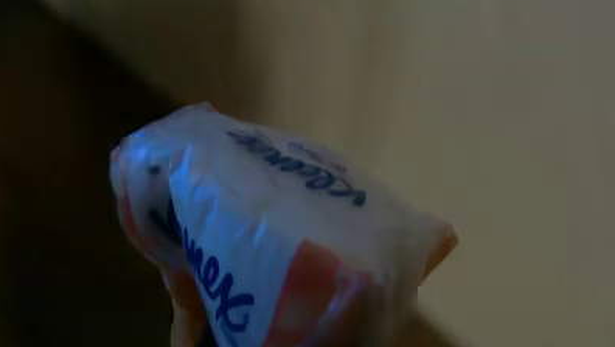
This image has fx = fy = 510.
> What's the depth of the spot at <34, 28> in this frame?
approx. 19.4 centimeters
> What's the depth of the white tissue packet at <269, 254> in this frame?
approx. 7.0 centimeters
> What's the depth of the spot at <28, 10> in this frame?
approx. 19.3 centimeters
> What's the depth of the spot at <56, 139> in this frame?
approx. 19.5 centimeters
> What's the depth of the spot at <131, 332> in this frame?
approx. 20.9 centimeters
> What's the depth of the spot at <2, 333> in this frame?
approx. 17.1 centimeters
